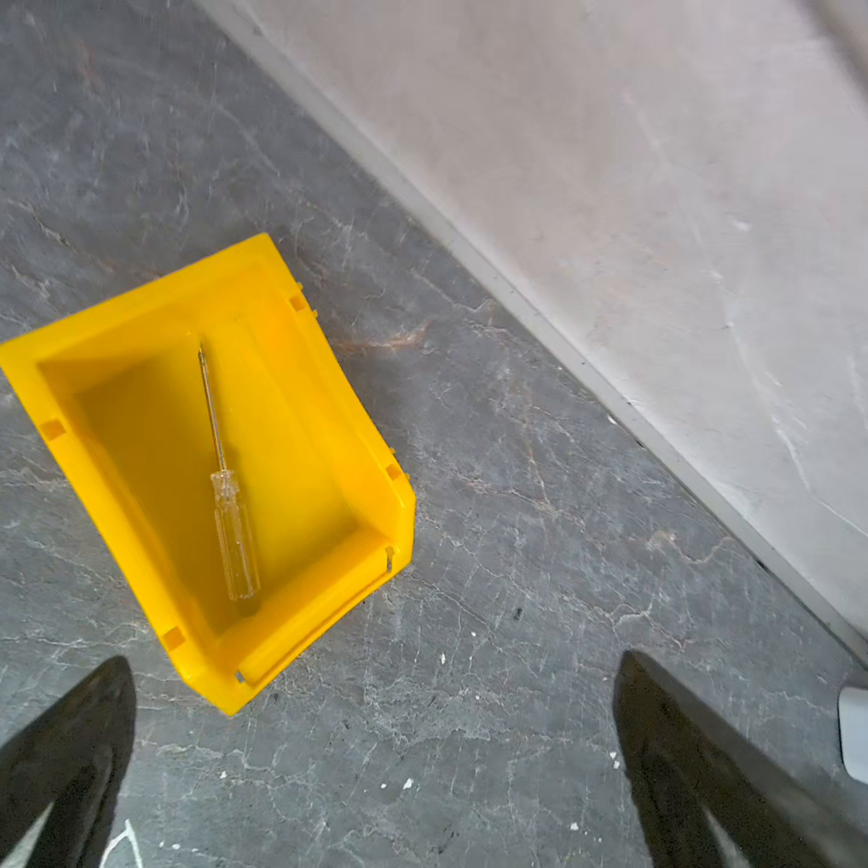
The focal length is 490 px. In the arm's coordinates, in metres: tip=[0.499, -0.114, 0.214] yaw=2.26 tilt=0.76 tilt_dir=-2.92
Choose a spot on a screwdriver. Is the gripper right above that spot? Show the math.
Screwdriver: pixel (230, 513)
Spot straight below the gripper: (231, 588)
Offset right in the picture ≈ -0.004 m
Offset up in the picture ≈ 0.038 m
Picture right, in the arm's axes = (cos(yaw), sin(yaw)) = (cos(2.26), sin(2.26)) = (-0.636, 0.772)
Picture up, in the arm's axes = (-sin(yaw), cos(yaw)) = (-0.772, -0.636)
Move = offset right * picture right + offset up * picture up = -0.004 * (-0.636, 0.772) + 0.038 * (-0.772, -0.636) = (-0.027, -0.027) m
Goal = tip + move = (0.499, -0.114) + (-0.027, -0.027) = (0.472, -0.141) m
Distance to move = sqrt((-0.027)^2 + (-0.027)^2) = 0.038 m
Lined up (within 0.02 m)? 0.038 >= 0.02, so no
